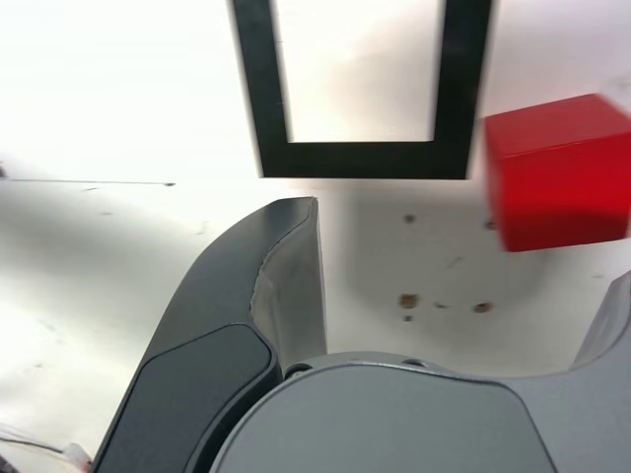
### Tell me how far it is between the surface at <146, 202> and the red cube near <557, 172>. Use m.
Estimated: 0.196 m.

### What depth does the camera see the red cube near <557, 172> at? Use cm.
Depth: 12.0 cm.

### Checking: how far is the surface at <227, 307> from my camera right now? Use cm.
It's about 7.9 cm away.

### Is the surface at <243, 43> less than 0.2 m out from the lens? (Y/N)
Y.

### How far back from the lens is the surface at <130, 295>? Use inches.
10.6 in from the camera.

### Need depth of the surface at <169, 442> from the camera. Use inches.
Depth: 2.3 in.

